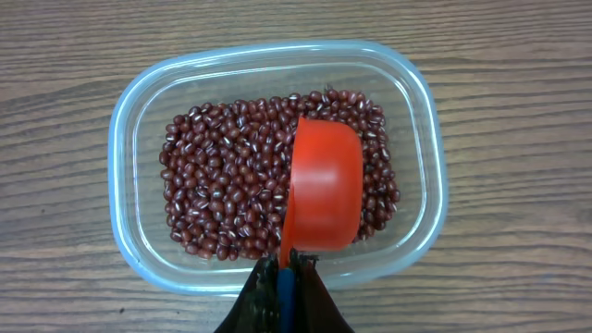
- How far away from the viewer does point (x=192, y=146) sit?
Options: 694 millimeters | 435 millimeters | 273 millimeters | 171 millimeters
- 171 millimeters
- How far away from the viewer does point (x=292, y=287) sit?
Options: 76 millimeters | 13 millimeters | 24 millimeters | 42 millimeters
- 76 millimeters
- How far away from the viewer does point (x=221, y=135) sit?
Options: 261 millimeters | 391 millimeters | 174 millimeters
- 174 millimeters
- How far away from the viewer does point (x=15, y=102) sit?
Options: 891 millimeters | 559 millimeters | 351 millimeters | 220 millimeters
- 220 millimeters
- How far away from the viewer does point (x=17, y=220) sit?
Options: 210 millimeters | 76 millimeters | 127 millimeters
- 210 millimeters
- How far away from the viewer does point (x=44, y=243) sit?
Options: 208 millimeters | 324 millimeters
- 208 millimeters
